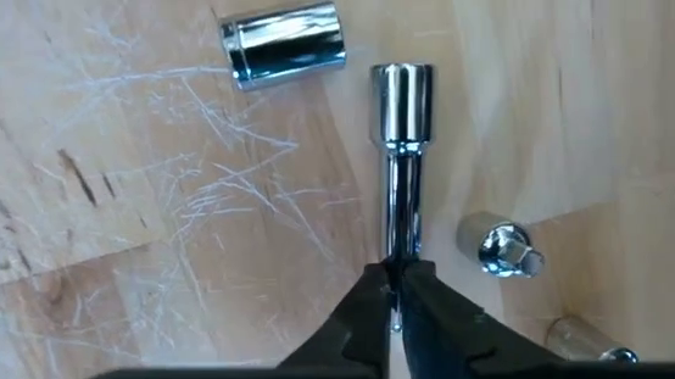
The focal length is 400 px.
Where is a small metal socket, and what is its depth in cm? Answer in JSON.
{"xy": [492, 239], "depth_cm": 10.3}
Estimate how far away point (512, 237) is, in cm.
10.2
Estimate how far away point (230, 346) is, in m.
0.112
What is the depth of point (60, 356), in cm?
10.6
